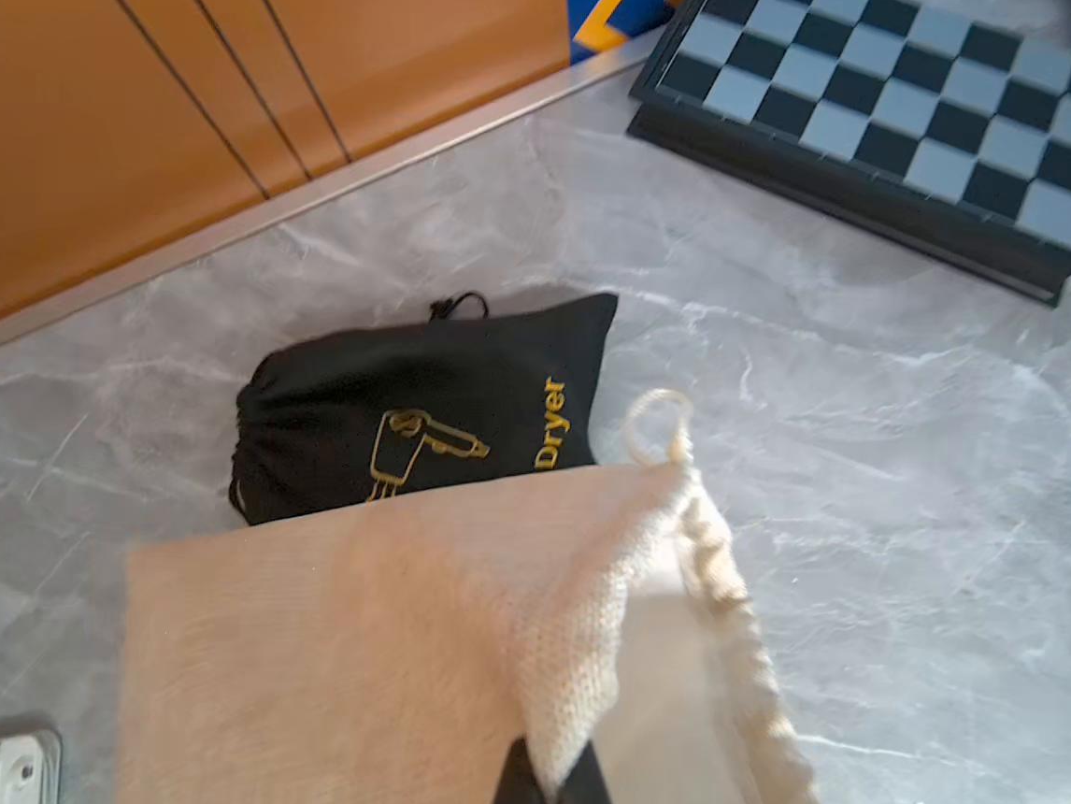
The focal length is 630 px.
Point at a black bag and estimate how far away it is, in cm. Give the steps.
Position in the image: (371, 414)
Endpoints: (239, 432), (599, 368)
Span in the image = √((599 - 239)² + (432 - 368)²) = 366 px
Physical span ≈ 20.4 cm
Distance from the camera = focal length · physical span / span in the image = 630 · 20.4 / 366 = 35.1 cm
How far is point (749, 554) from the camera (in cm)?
38.5
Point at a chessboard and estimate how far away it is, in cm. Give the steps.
Position in the image: (938, 126)
Endpoints: (849, 221), (929, 7)
Span in the image = √((929 - 849)² + (221 - 7)²) = 228 px
Physical span ≈ 16.2 cm
Distance from the camera = focal length · physical span / span in the image = 630 · 16.2 / 228 = 44.8 cm
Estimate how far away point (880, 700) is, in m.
0.36
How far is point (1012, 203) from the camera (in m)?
0.40
